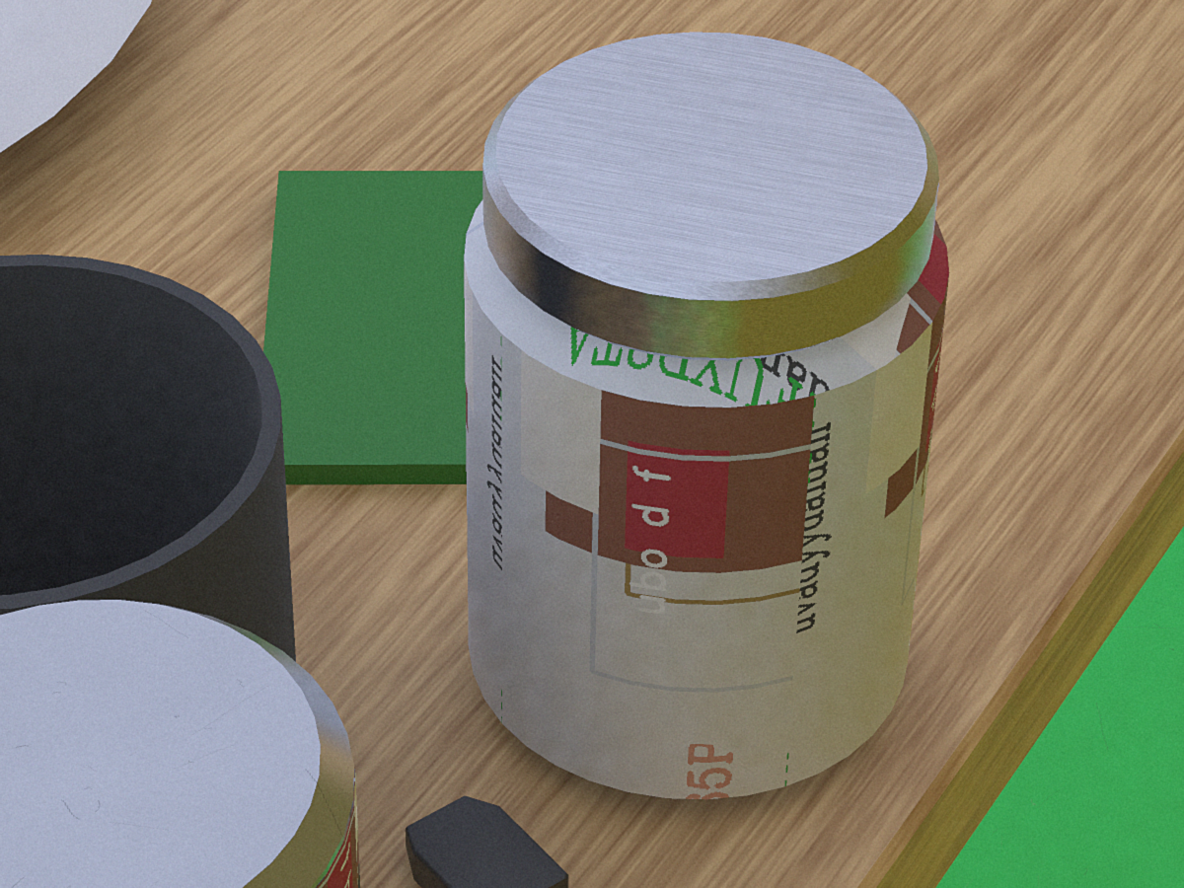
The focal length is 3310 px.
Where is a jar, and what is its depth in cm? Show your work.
Location: (700, 410)
Edges: (706, 33), (706, 798)
Size in pixels = 798 - 33 = 765 px
True size ≈ 12.7 cm
Depth = focal length × true size / size in pixels = 3310 × 12.7 / 765 = 55.0 cm
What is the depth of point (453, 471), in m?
0.624
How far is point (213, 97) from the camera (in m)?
0.724
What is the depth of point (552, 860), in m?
0.543
